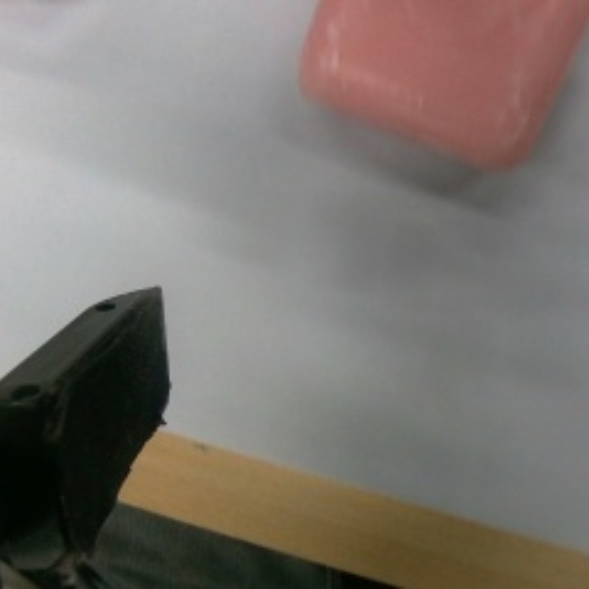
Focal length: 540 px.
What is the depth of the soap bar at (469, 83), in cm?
11.1
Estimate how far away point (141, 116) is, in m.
0.145
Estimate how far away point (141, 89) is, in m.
0.143
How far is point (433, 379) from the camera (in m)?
0.155
